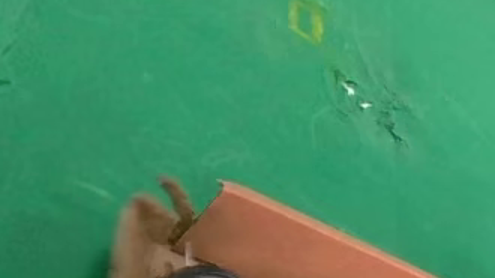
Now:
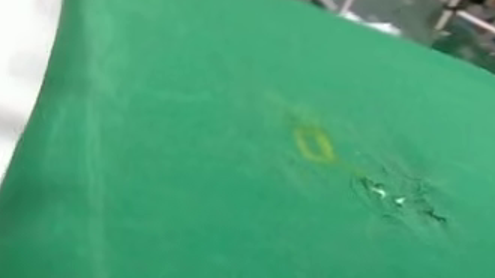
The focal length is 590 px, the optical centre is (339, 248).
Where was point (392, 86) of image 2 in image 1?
[425, 1]
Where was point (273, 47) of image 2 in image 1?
out of view
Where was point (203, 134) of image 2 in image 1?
out of view
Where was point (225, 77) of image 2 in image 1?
out of view
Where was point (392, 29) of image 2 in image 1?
out of view
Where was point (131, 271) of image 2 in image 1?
[49, 49]
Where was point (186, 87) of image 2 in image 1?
out of view
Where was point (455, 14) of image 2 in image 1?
out of view
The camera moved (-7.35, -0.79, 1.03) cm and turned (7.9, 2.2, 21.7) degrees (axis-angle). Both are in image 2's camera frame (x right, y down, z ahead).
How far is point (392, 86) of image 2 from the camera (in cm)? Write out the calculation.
Match in image 1: (425, 1)
Lens distortion: small
Without the rotation = (425, 1) rotated by (-7.9, -2.2, -21.7) degrees = (321, 81)
Disparity in x = 321 - 392 = -71 px
Pixels from centre = 321 - 339 = -18 px
Depth = (focal length * move right - pixels from centre * move ahead) / disparity = (590 * (-7.35) - (-18) * 1.03) / (-71) = (-4336.5 - (-18.54)) / (-71) = -4317.96 / (-71) = 60.8 cm
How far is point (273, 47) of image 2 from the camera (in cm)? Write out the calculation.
Match in image 1: out of view, so can't triangulate
Estimated depth ≈ 54.7 cm
